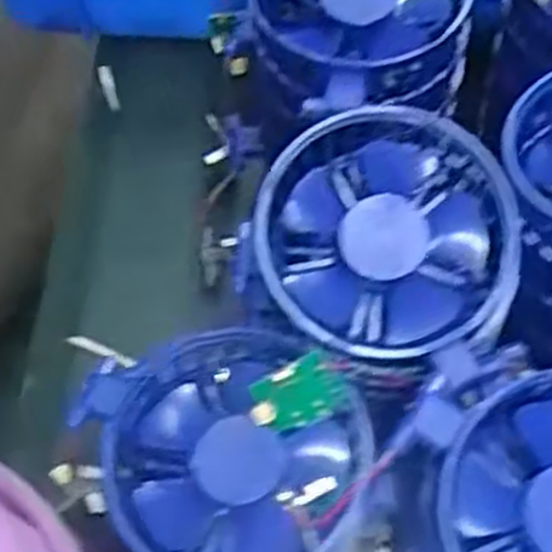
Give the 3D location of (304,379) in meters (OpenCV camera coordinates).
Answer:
(0.010, 0.037, 0.323)

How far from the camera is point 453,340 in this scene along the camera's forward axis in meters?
0.32

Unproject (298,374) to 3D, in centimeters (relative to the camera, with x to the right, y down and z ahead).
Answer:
(0.8, 3.5, 32.3)

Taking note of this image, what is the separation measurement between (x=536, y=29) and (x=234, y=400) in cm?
19.8

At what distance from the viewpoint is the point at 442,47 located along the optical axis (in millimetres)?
373

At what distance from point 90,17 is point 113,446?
0.29 meters

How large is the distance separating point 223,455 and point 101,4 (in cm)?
29.6

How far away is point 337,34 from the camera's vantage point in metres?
0.39

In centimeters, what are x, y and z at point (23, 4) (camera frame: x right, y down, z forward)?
(-13.8, -14.9, 51.7)

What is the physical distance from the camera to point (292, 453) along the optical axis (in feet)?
1.04

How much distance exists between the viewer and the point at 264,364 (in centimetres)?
32.8

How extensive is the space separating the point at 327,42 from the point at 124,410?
0.18 m

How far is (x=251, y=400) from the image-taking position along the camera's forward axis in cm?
32.7

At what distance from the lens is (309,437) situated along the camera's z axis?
1.053ft

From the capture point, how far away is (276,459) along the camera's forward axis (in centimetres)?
31.7

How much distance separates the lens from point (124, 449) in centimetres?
32.7
